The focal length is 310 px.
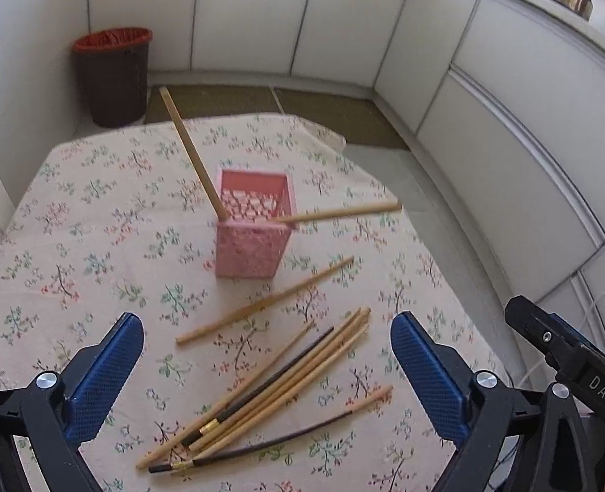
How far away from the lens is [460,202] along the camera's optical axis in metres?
0.912

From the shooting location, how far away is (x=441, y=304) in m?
0.386

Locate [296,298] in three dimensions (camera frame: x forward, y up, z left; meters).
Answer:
(0.341, -0.059, 0.006)

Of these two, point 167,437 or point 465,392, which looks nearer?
point 465,392

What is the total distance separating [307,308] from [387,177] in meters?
0.758

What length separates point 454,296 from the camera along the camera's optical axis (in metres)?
0.401

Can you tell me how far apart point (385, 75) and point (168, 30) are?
2.937 ft

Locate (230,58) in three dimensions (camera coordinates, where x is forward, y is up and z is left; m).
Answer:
(0.984, 0.711, 0.257)

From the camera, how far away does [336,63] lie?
1111 millimetres

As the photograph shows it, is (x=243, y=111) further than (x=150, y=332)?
Yes

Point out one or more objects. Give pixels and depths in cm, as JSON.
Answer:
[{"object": "pink lattice holder", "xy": [254, 228], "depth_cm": 26.2}, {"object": "red liner", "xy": [124, 37], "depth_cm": 71.4}, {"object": "floral tablecloth", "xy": [84, 224], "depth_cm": 31.6}]

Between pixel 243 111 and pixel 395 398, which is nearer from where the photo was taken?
pixel 395 398

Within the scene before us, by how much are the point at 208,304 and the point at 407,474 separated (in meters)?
0.287

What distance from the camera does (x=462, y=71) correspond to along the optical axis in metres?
0.761

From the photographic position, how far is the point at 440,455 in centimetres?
26.1

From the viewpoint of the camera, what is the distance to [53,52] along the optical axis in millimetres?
486

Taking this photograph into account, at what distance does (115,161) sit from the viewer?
1.265 feet

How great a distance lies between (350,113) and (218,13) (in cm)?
66.4
